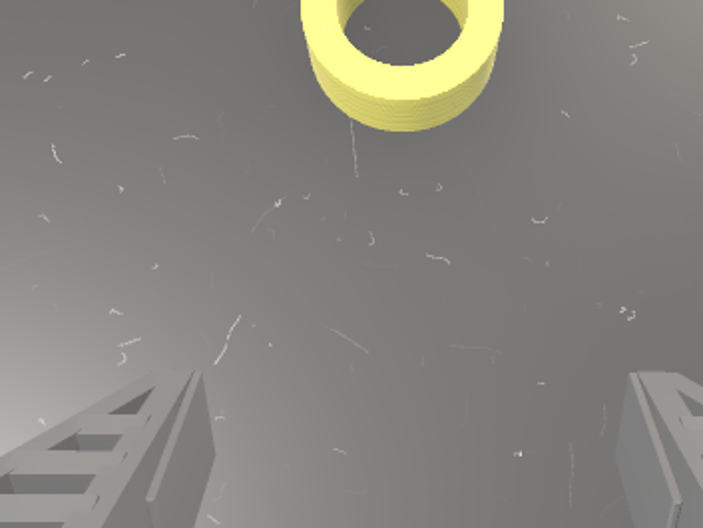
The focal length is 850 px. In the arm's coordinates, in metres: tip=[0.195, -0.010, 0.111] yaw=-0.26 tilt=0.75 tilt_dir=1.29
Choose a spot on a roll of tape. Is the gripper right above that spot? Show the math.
Roll of tape: at (403, 86)
Spot straight below the gripper: (411, 444)
Error right in the image ≈ -0.002 m
Error up in the image ≈ 0.083 m
Image right, in the arm's axes = (cos(yaw), sin(yaw)) = (cos(-0.26), sin(-0.26)) = (0.966, -0.257)
Image up, in the arm's axes = (-sin(yaw), cos(yaw)) = (0.257, 0.966)
Move = error right · image right + error up · image up = -0.002 · (0.966, -0.257) + 0.083 · (0.257, 0.966) = (0.019, 0.081) m
New position = tip + move = (0.195, -0.010) + (0.019, 0.081) = (0.214, 0.071) m
Length of the move = √(0.019² + 0.081²) = 0.083 m
Lined up (within 0.02 m)? 0.083 ≥ 0.02, so no
